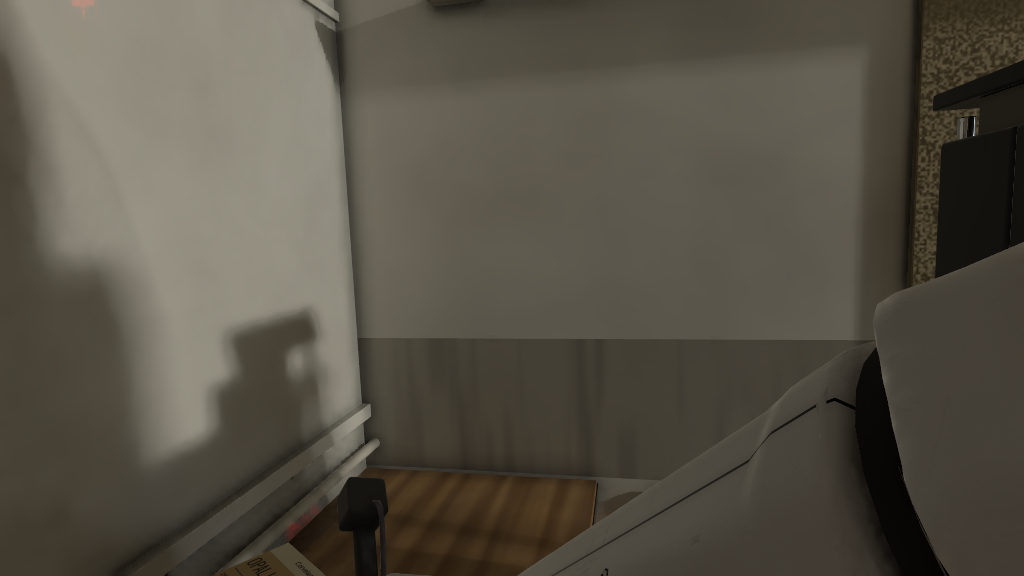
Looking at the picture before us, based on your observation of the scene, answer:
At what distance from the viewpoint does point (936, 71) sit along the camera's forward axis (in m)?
0.71

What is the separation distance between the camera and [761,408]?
814mm

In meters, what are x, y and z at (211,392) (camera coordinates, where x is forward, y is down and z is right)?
(0.605, 0.113, -0.325)

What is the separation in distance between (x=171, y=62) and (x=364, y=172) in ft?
1.16

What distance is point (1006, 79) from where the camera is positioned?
1.414ft

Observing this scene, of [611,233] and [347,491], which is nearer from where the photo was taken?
[347,491]

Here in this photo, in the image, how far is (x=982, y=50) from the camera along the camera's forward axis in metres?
0.70

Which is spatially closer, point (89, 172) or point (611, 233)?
point (89, 172)

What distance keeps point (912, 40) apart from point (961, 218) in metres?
0.39

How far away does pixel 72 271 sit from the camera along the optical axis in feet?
1.49

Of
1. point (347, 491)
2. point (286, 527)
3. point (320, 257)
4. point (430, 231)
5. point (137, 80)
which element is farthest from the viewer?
point (430, 231)

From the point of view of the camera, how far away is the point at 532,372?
0.88m

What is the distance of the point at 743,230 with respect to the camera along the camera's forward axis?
2.592ft

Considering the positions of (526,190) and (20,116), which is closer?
(20,116)

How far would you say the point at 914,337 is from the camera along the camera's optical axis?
6.6 cm

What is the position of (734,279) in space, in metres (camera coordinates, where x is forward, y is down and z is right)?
(0.800, -0.012, 0.318)

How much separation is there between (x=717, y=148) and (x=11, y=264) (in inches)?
30.51

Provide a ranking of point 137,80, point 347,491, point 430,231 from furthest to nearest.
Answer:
point 430,231 > point 137,80 > point 347,491

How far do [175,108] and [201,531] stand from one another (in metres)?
0.43

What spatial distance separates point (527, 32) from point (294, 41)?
326 mm

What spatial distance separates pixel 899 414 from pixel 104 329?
57.7 cm

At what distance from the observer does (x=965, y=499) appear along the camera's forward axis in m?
0.05

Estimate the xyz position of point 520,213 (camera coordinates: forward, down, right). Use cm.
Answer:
(85.1, -11.3, 1.3)
